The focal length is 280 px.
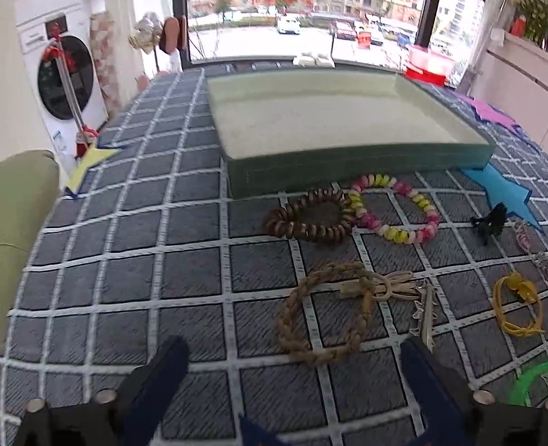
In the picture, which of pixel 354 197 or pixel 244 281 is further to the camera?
pixel 354 197

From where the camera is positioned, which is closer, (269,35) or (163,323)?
(163,323)

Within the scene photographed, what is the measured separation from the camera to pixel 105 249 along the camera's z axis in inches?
6.77

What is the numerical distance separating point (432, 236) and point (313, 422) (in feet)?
0.480

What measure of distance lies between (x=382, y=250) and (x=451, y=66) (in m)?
2.057

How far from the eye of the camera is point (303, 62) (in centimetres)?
166.0

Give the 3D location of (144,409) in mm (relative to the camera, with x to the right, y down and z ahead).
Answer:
(-41, 55, 65)

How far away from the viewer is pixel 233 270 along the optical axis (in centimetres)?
16.1

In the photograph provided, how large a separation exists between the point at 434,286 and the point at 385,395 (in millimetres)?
77

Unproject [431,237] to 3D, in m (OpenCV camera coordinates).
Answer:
(0.112, 0.007, 0.176)

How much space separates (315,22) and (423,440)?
220.3cm

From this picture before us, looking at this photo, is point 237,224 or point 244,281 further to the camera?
point 237,224

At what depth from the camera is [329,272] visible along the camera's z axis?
0.519 feet

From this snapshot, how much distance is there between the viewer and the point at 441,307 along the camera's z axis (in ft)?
0.467

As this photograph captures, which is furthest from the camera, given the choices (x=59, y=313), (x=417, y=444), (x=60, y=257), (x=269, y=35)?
(x=269, y=35)

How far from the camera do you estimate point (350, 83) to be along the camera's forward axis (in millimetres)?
356

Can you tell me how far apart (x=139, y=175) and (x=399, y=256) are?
220 millimetres

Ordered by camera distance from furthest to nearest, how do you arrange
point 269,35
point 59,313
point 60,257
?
point 269,35 > point 60,257 > point 59,313

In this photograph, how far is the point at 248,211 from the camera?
19.4 cm

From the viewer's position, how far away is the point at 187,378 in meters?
0.117

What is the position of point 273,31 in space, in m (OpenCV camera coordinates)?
(-0.029, -1.403, 1.680)

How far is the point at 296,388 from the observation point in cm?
11.5

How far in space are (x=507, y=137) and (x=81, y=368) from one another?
61.0 cm
